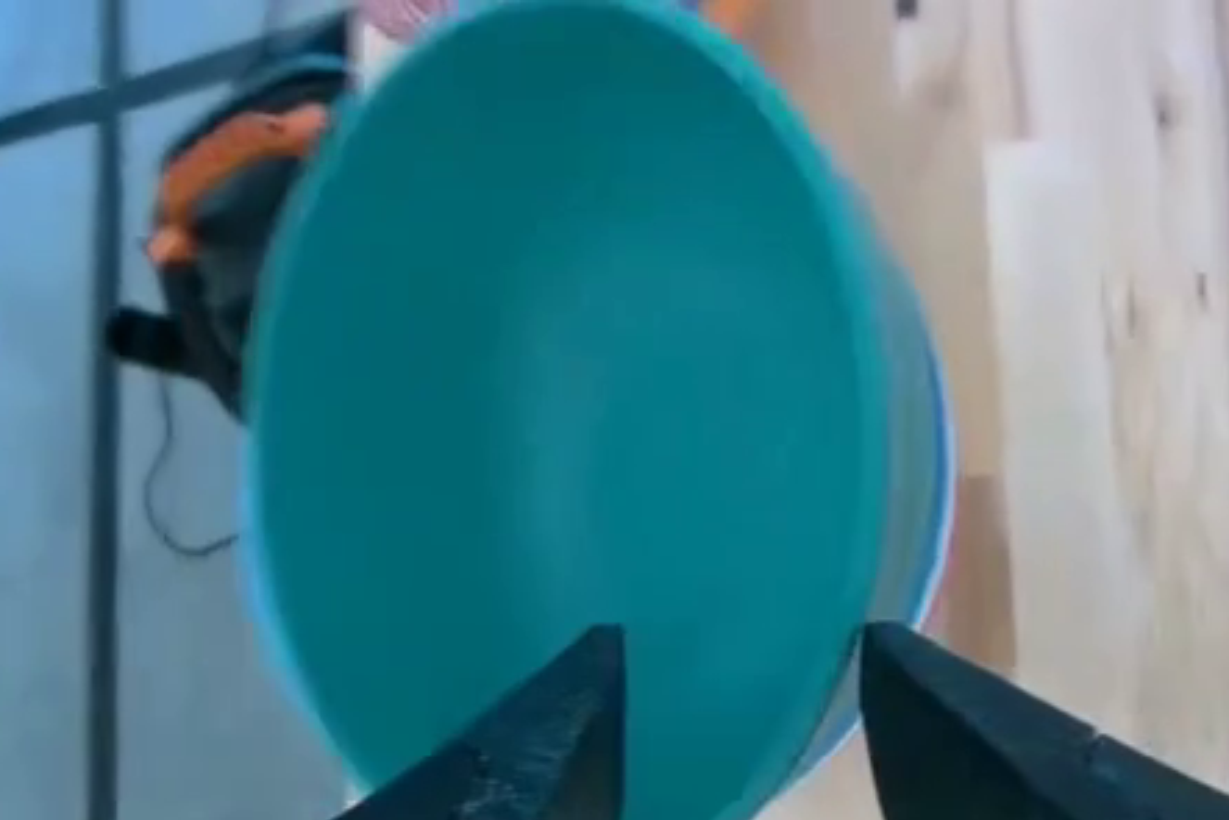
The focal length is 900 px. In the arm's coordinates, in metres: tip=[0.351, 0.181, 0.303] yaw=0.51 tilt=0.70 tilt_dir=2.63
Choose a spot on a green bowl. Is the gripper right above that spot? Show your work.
Green bowl: at (571, 418)
Where the gripper would land: (791, 674)
Offset right in the picture ≈ -0.061 m
Offset up in the picture ≈ 0.061 m
Picture right, in the arm's axes = (cos(yaw), sin(yaw)) = (cos(0.51), sin(0.51)) = (0.873, 0.488)
Picture up, in the arm's axes = (-sin(yaw), cos(yaw)) = (-0.488, 0.873)
Move = offset right · picture right + offset up · picture up = -0.061 · (0.873, 0.488) + 0.061 · (-0.488, 0.873) = (-0.083, 0.023) m
Goal = tip + move = (0.351, 0.181) + (-0.083, 0.023) = (0.268, 0.204) m
Distance to move = √((-0.083)² + 0.023²) = 0.086 m
Lined up (within 0.02 m)? 0.086 ≥ 0.02, so no
